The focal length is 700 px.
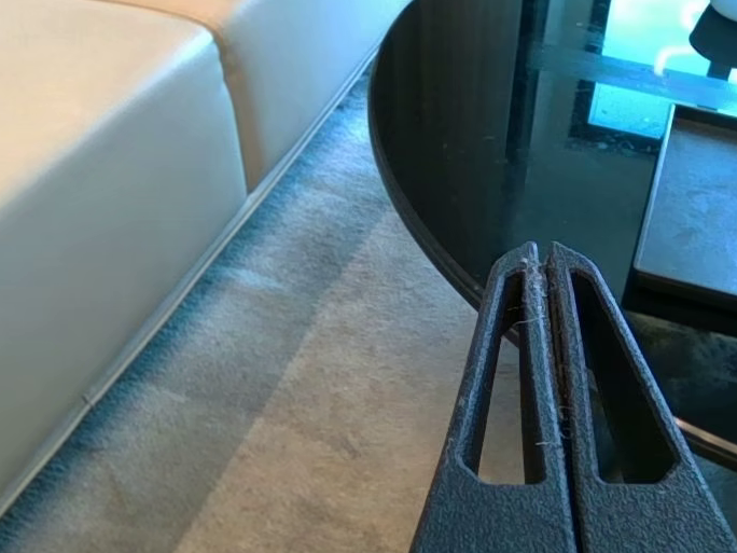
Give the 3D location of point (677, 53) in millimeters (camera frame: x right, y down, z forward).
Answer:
(338, -246, 746)

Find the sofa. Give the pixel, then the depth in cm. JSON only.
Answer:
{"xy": [8, 123], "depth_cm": 71.5}

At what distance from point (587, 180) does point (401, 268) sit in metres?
0.57

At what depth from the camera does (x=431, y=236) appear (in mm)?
549

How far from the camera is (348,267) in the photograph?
115.2 cm

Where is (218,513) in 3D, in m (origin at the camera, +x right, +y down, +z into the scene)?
(-0.177, 0.286, 0.869)

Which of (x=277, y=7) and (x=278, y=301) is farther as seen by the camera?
(x=278, y=301)

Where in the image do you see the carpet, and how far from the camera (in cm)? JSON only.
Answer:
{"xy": [245, 424], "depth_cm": 95.7}

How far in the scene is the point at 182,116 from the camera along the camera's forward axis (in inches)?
33.87

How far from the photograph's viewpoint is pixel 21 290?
683 millimetres

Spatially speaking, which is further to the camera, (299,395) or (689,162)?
(299,395)

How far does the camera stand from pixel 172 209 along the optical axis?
887mm

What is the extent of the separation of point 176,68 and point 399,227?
0.48 metres

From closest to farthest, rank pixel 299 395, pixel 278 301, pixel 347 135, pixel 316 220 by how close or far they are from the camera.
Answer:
pixel 299 395 < pixel 278 301 < pixel 316 220 < pixel 347 135

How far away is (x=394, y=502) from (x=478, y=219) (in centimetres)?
44.0

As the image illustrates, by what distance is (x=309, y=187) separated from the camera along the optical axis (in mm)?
1303

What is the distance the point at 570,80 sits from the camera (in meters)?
0.71

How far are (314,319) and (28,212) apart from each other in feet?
1.57

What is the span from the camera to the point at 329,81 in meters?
1.21
